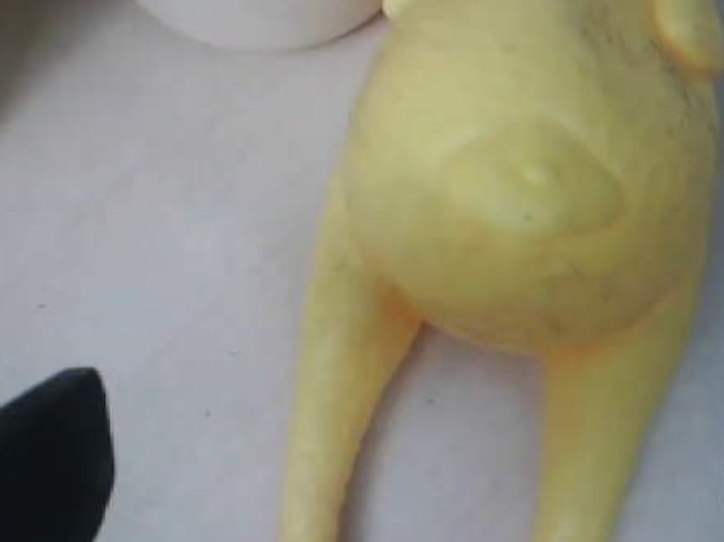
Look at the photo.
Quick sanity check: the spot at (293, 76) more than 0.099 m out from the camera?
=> Yes.
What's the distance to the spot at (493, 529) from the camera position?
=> 0.184 m.
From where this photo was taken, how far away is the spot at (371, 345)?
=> 0.178 m.
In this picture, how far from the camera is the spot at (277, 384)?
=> 0.198 m.
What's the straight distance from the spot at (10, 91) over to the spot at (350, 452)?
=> 0.138 m.
